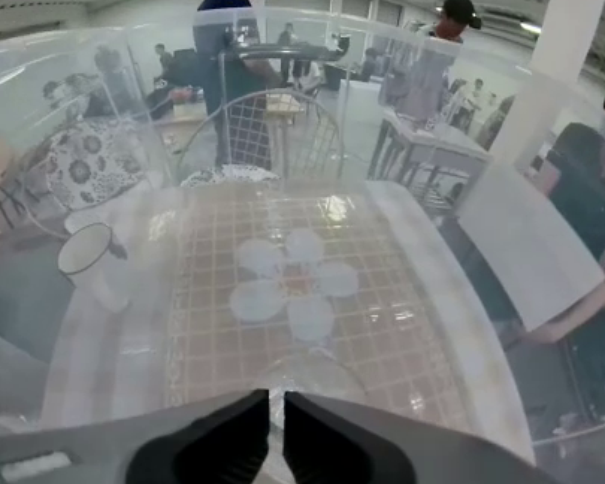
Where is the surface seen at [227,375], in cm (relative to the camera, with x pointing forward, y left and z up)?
(21.2, 8.1, -14.7)

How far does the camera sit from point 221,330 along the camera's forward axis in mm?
247

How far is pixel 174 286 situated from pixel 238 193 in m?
0.23

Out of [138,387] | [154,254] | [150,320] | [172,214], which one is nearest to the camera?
[138,387]

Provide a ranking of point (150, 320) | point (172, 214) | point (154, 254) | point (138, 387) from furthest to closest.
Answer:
point (172, 214) > point (154, 254) > point (150, 320) > point (138, 387)

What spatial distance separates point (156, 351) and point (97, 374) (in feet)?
0.27

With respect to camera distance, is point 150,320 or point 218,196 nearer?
point 150,320

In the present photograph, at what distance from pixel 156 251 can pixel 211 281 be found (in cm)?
11.1

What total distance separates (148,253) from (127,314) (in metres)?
0.10

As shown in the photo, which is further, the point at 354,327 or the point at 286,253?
the point at 286,253

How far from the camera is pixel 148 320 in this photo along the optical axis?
235 millimetres

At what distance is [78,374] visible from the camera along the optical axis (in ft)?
0.53

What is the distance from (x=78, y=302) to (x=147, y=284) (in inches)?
4.36

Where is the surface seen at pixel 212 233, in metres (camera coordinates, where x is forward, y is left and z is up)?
(0.350, 0.144, 0.016)

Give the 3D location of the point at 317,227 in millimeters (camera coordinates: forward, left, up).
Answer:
(395, -26, 25)

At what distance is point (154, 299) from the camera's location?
25.6cm

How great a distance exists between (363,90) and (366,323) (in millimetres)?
343

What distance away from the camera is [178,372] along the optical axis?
20.1 centimetres

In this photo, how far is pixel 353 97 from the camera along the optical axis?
331 millimetres

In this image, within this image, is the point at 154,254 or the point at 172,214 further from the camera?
the point at 172,214

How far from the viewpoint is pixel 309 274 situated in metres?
0.33

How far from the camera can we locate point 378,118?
1.167 feet

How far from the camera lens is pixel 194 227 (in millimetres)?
352
